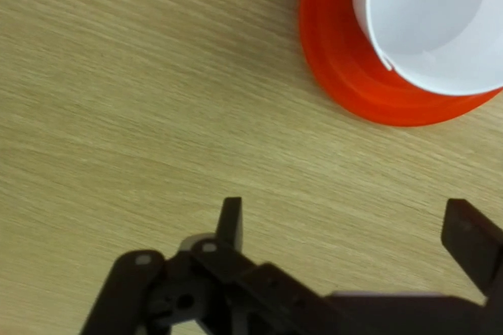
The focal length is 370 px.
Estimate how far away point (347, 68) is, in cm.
21.9
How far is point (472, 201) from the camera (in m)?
0.261
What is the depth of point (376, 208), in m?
0.270
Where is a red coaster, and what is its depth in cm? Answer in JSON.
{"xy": [367, 87], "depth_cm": 22.3}
